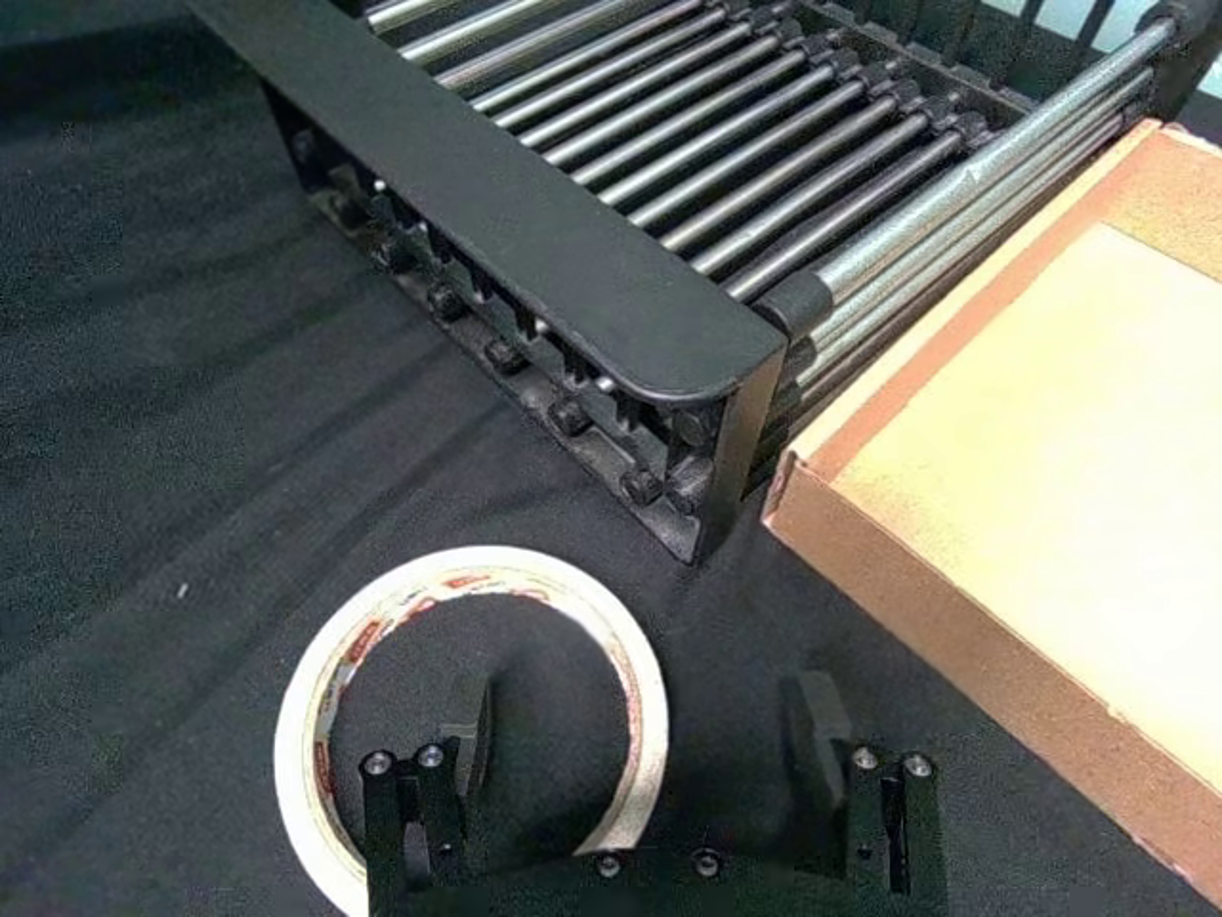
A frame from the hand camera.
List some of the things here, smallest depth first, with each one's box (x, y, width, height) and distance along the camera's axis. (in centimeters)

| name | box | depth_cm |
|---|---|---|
| white tape roll | [275, 546, 393, 371] | 17.1 |
| brown cardboard box | [766, 122, 456, 784] | 22.2 |

